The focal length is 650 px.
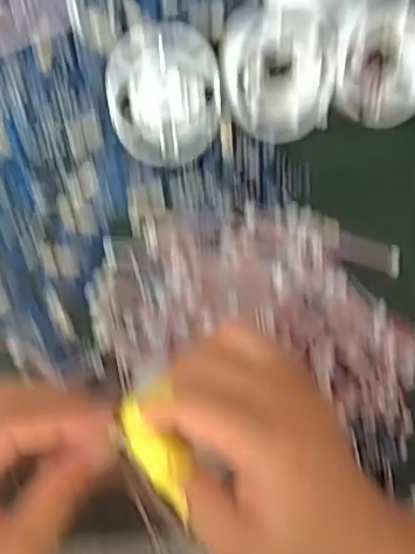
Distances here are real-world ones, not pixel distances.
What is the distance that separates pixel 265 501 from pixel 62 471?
0.080m

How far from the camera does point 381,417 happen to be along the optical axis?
0.355 meters

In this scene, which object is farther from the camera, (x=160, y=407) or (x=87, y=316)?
(x=87, y=316)

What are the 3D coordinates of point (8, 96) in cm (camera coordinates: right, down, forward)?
(-10.0, -9.1, 32.1)

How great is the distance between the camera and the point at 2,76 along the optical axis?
0.320 metres

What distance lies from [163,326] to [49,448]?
98 mm

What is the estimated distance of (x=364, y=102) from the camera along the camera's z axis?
0.333 meters

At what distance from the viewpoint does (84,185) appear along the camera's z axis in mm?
330

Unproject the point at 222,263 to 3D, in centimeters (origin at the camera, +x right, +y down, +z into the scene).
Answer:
(0.7, -0.7, 33.6)

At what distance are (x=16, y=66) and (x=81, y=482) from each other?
0.664 feet

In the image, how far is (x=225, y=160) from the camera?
33.6 cm

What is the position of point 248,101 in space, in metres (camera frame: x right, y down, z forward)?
(0.019, -0.087, 0.322)

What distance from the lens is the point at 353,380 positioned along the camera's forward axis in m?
0.352

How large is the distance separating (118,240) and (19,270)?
53 mm

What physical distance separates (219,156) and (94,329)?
109 millimetres

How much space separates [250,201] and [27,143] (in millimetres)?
118

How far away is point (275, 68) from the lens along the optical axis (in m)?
0.326

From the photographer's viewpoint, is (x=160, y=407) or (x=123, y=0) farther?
(x=123, y=0)

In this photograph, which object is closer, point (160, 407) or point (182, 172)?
point (160, 407)

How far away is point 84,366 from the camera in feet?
1.075

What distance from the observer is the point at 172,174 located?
1.084ft
